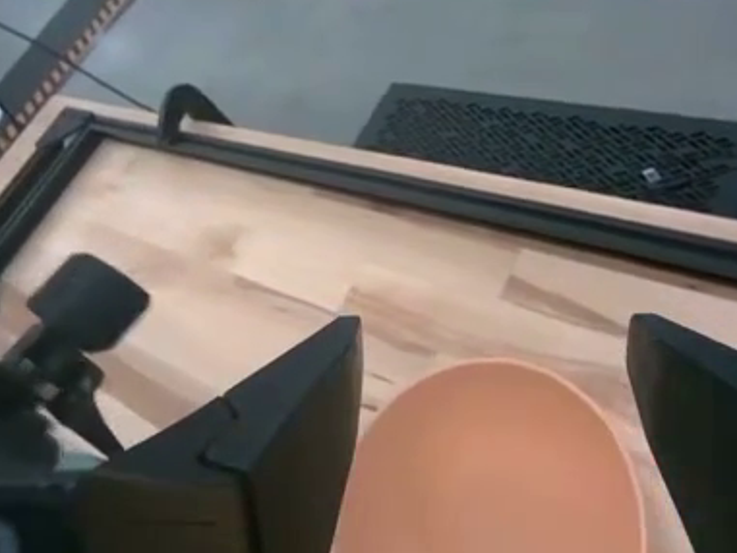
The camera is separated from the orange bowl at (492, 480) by 35.0 cm.
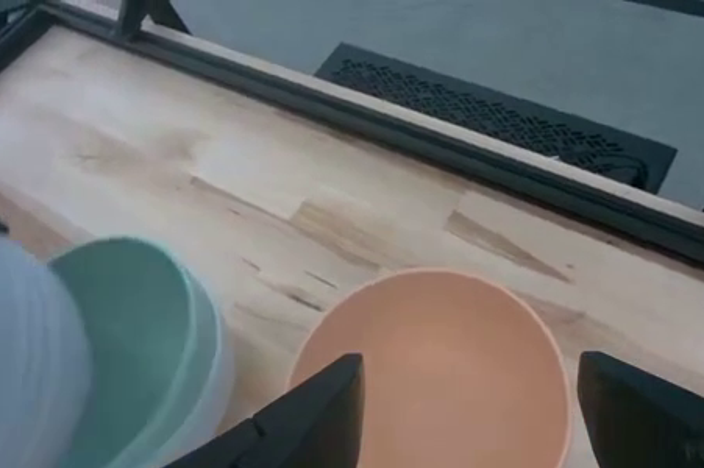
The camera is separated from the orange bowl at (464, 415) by 31.5 cm.
